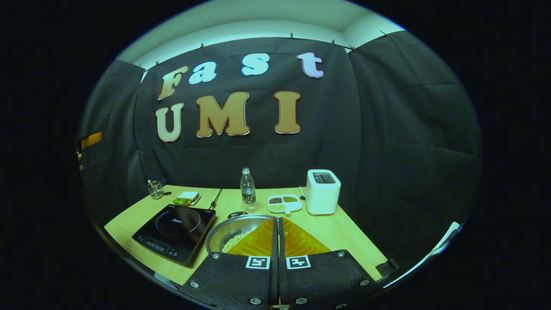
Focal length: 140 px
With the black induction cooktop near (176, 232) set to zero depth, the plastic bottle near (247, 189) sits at 22.6 cm.
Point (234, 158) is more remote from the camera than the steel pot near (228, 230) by 46.3 cm.
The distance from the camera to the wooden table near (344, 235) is 35.3 cm.
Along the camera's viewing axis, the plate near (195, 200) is 59.9 cm out.
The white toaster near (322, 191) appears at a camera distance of 46.8 cm.
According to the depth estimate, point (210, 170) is 82.9 cm from the camera.
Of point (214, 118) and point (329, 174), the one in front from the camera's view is point (329, 174).
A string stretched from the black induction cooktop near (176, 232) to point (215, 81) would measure 94.0 cm.
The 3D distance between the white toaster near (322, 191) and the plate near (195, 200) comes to 61.4 cm.
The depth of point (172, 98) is 69.5 cm.
